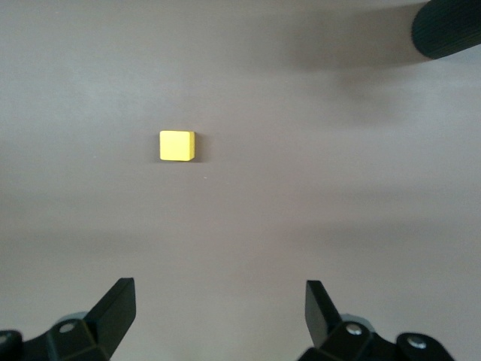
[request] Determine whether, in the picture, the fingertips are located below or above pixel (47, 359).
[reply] above
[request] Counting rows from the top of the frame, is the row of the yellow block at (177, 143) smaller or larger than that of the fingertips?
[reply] smaller
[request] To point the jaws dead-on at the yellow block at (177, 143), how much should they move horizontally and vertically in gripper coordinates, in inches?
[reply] 3.7in left, 3.4in up
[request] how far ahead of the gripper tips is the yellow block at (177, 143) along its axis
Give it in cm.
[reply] 33.8cm
